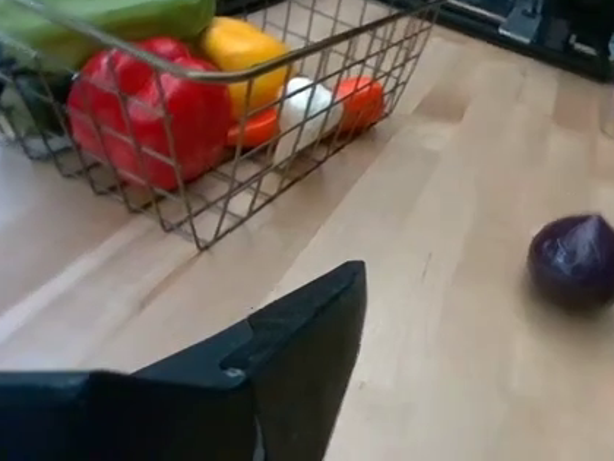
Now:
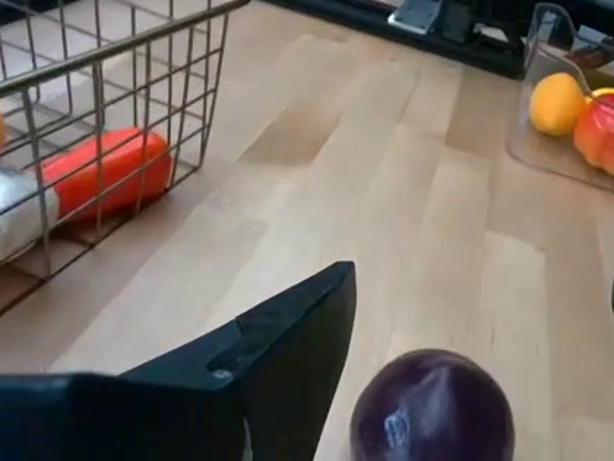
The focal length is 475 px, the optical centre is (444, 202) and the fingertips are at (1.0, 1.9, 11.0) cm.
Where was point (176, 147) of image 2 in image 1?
[385, 94]
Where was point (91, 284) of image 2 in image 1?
[340, 174]
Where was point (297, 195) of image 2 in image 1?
[455, 140]
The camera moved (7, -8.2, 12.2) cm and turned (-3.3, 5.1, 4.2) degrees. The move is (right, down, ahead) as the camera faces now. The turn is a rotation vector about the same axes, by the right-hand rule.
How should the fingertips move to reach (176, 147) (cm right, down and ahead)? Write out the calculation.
In image 1: (385, 94)
Lens distortion: small
With the camera's turn undone = (385, 94) rotated by (3.3, -5.1, -4.2) degrees = (331, 69)
Shift in x = 331 - 176 = 155 px
Pixels from centre = 331 - 444 = -113 px
Depth = (focal length * move right - pixels from centre * move ahead) / shift = (475 * 7 - (-113) * 12.2) / 155 = (3325 - (-1378.6)) / 155 = 4703.6 / 155 = 30.3 cm
Right of the camera ~ -17.3 cm
Down from the camera ~ -3.6 cm
Offset = (right, down, depth) - fingertips = (-17.3, -3.6, 30.3) - (1.0, 1.9, 11.0) = (-18.3, -5.5, 19.3) cm
If I closed now, would that point be between the fingertips? no
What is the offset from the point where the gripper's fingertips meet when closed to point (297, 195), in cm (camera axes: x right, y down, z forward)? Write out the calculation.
In image 1: (455, 140)
Lens distortion: small
With the camera's turn undone = (455, 140) rotated by (3.3, -5.1, -4.2) degrees = (407, 113)
Shift in x = 407 - 297 = 110 px
Pixels from centre = 407 - 444 = -37 px
Depth = (focal length * move right - pixels from centre * move ahead) / shift = (475 * 7 - (-37) * 12.2) / 110 = (3325 - (-451.4)) / 110 = 3776.4 / 110 = 34.3 cm
Right of the camera = (x - centre x) * depth / focal length = (297 - 444) * 34.3 / 475 = -10.6 cm
Down from the camera = (y - centre y) * depth / focal length = (195 - 202) * 34.3 / 475 = -0.5 cm
Offset = (right, down, depth) - fingertips = (-10.6, -0.5, 34.3) - (1.0, 1.9, 11.0) = (-11.6, -2.4, 23.3) cm
If I closed now, would that point be between the fingertips? no
